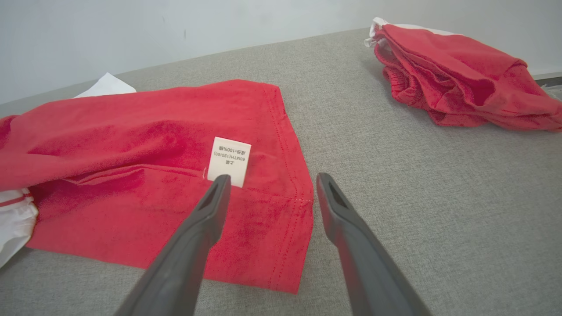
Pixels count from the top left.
Q: Say which is more distant from the camera: the spot at pixel (162,261) or the spot at pixel (449,301).
A: My answer is the spot at pixel (449,301).
Q: Say which is more distant from the camera: the spot at pixel (191,25) or the spot at pixel (81,245).
A: My answer is the spot at pixel (191,25).
Q: Say which is more distant from the camera: the spot at pixel (72,81) or the spot at pixel (325,273).
A: My answer is the spot at pixel (72,81).
Q: What distance is the spot at pixel (318,124) from the camera at?
A: About 21.9 cm.
Q: What's the distance between the spot at pixel (191,25) and the spot at pixel (72,81)?
A: Roughly 35.3 cm.
Q: Measure the spot at pixel (318,124) to the spot at pixel (325,273), straight line.
A: Somewhere around 14.0 cm.
Q: What is the true 3D distance from the spot at pixel (449,301) to the spot at pixel (162,261)?
A: Approximately 16.8 cm.
